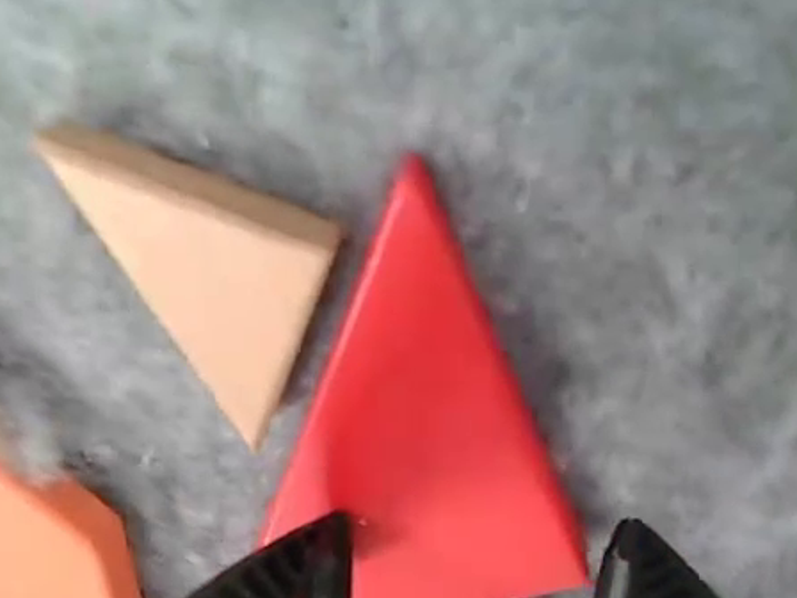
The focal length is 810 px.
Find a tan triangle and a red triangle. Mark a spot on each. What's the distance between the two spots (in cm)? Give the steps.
Tan triangle: at (230, 262), depth: about 9.1 cm
Red triangle: at (418, 444), depth: about 10.8 cm
Offset in the image plane: about 3.1 cm
Depth offset = 10.8 - 9.1 = 1.7 cm
Straight-line distance = sqrt(offset in the image plane^2 + depth offset^2) = sqrt(3.1^2 + 1.7^2) = 3.5 cm
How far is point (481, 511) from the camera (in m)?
0.114
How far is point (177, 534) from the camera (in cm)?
13.3
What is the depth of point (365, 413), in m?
0.107
